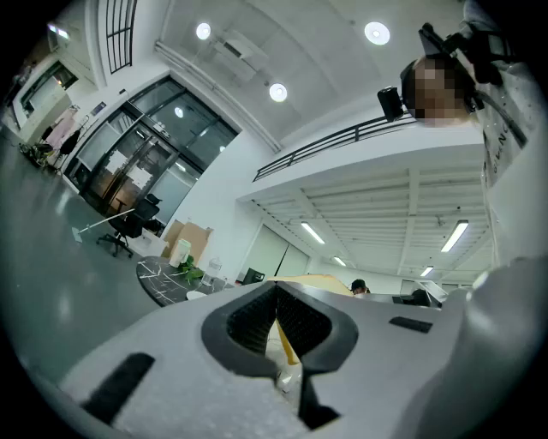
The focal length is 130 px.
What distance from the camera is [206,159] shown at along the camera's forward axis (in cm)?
346.4

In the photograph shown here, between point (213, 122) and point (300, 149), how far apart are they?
123.66 inches

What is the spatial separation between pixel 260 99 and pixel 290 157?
259.9cm

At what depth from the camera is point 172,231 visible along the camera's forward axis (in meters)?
2.63

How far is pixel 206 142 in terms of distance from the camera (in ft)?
11.29

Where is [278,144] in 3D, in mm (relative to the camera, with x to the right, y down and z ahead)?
(165, -2698, 4316)

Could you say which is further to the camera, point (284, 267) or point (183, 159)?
point (284, 267)

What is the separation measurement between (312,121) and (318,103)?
2.001 ft

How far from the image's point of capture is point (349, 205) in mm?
2419

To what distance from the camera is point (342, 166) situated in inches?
57.69

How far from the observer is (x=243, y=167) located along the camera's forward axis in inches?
155.51

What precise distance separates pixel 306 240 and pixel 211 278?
15.724 feet

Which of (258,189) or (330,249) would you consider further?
(330,249)

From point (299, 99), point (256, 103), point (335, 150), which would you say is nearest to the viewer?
point (335, 150)

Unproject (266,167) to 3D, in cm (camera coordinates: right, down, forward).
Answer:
(-24.1, -165.0, 400.3)

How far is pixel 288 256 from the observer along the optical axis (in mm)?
5287

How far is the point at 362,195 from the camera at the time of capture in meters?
2.06
